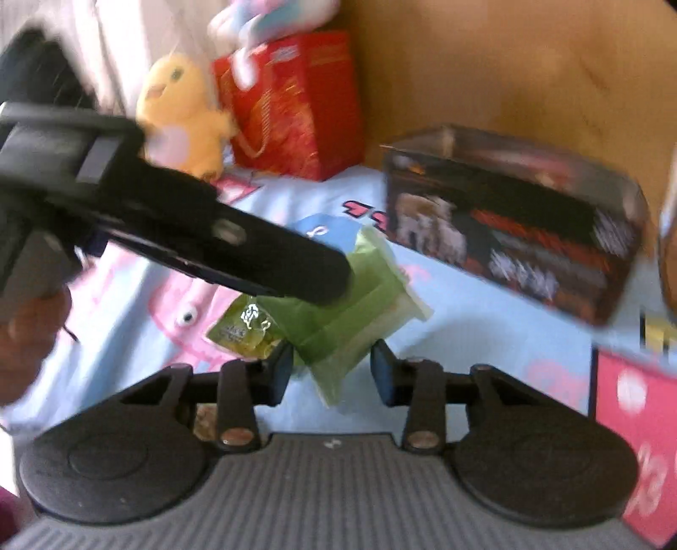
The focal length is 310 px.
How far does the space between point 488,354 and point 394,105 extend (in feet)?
1.072

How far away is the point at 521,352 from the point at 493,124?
256mm

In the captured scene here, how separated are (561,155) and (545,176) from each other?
0.027 m

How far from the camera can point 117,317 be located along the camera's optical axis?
0.212 meters

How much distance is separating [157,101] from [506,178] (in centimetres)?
41.5

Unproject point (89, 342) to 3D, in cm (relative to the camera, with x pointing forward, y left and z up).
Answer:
(20.3, 20.5, -6.2)

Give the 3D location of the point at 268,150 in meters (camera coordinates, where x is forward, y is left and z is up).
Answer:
(0.404, 0.087, 0.164)

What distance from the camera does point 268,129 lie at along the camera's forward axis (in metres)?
0.378

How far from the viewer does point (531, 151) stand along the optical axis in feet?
0.728

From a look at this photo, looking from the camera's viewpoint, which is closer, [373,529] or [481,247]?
[373,529]

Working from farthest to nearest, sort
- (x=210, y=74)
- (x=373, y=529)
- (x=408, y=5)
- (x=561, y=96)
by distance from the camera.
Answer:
(x=210, y=74) > (x=408, y=5) > (x=561, y=96) > (x=373, y=529)

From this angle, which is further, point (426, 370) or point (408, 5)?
point (408, 5)

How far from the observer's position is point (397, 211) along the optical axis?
22.5 cm

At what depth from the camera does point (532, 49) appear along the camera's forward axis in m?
0.199

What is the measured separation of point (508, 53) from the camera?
0.220 meters

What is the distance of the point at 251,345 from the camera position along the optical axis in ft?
0.598

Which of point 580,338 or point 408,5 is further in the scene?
point 408,5

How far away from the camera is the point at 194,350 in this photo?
0.616 feet

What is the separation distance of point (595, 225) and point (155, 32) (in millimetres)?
815

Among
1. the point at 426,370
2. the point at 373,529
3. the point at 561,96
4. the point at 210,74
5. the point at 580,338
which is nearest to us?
the point at 373,529

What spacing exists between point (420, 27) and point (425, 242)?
10.31 inches

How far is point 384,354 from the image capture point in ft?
0.346

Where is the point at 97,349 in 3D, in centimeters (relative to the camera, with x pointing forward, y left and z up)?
(18.4, 17.7, -6.0)
